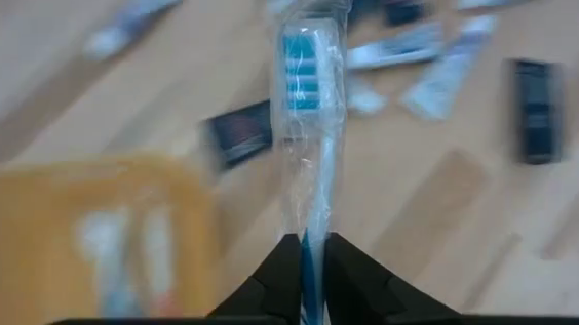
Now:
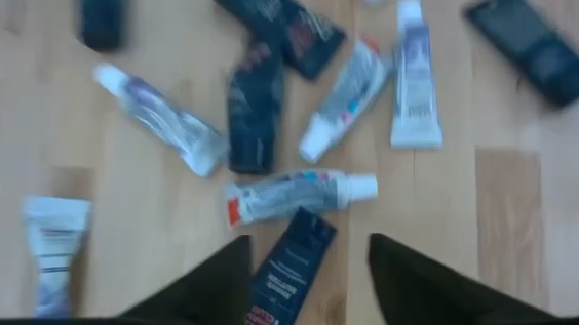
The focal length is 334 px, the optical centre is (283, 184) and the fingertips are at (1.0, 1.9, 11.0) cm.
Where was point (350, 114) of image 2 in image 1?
[390, 56]
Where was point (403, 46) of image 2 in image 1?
[457, 43]
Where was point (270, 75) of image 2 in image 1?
out of view
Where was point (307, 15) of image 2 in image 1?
out of view
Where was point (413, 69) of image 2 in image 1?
[452, 59]
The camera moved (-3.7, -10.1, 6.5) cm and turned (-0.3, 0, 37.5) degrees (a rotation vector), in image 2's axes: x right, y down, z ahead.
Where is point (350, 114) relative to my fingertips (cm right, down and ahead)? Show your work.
Same point in image 1: (390, 56)
Lens distortion: small
With the camera's turn undone = (390, 56) rotated by (0.3, 0, -37.5) degrees = (289, 15)
Shift in y = 15 - 114 = -99 px
Pixels from centre = 15 - 184 = -169 px
Depth = (focal length * move down - pixels from centre * move ahead) / shift = (334 * (-10.1) - (-169) * 6.5) / (-99) = (-3373.4 - (-1098.5)) / (-99) = -2274.9 / (-99) = 23.0 cm
Right of the camera = (x - centre x) * depth / focal length = (350 - 283) * 23.0 / 334 = 4.6 cm
Down from the camera = (y - centre y) * depth / focal length = (114 - 184) * 23.0 / 334 = -4.8 cm
From the fingertips = (right, down, depth) - fingertips = (4.6, -4.8, 23.0) - (1.0, 1.9, 11.0) = (3.6, -6.7, 12.0) cm
Would the fingertips close on that exact spot? no
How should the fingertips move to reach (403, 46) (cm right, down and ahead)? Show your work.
Same point in image 1: (457, 43)
Lens distortion: small
With the camera's turn undone = (457, 43) rotated by (0.3, 0, -37.5) degrees = (335, -36)
Shift in y = -36 - 46 = -82 px
Pixels from centre = -36 - 184 = -220 px
Depth = (focal length * move down - pixels from centre * move ahead) / shift = (334 * (-10.1) - (-220) * 6.5) / (-82) = (-3373.4 - (-1430)) / (-82) = -1943.4 / (-82) = 23.7 cm
Right of the camera = (x - centre x) * depth / focal length = (403 - 283) * 23.7 / 334 = 8.5 cm
Down from the camera = (y - centre y) * depth / focal length = (46 - 184) * 23.7 / 334 = -9.8 cm
From the fingertips = (right, down, depth) - fingertips = (8.5, -9.8, 23.7) - (1.0, 1.9, 11.0) = (7.5, -11.7, 12.7) cm
Would the fingertips close on that exact spot? no
